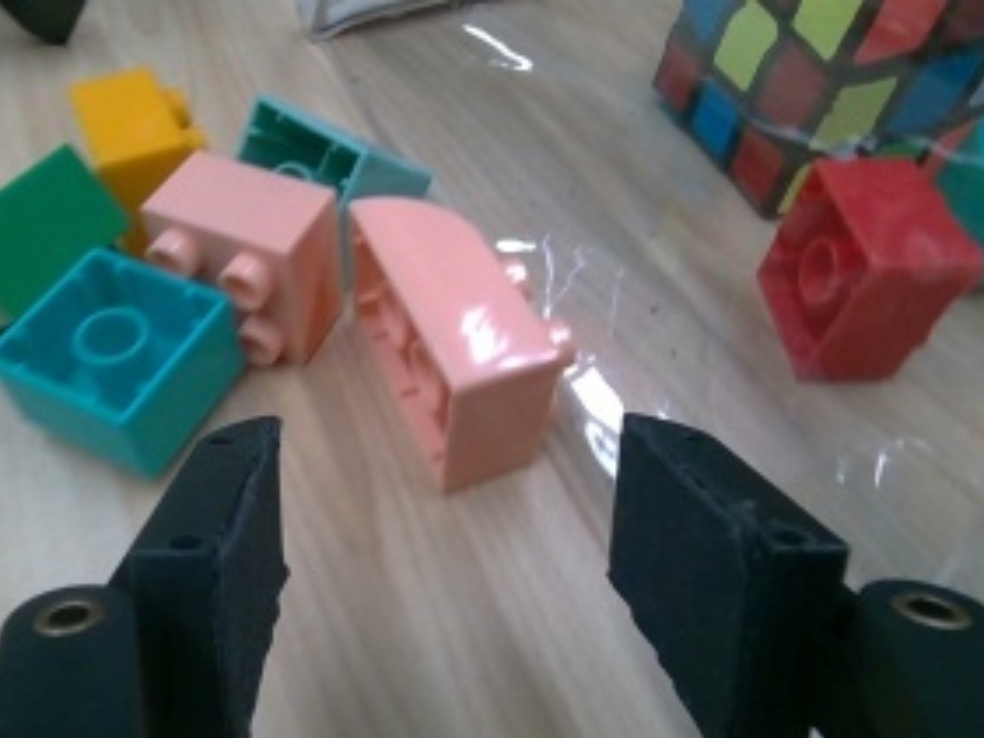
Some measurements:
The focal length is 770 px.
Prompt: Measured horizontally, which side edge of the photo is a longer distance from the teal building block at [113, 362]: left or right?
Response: right

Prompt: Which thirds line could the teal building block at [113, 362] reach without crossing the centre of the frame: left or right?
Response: left

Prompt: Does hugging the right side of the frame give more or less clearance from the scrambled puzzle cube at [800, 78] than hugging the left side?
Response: less

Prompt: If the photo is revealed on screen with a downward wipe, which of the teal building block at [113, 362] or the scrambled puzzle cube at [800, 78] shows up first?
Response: the scrambled puzzle cube

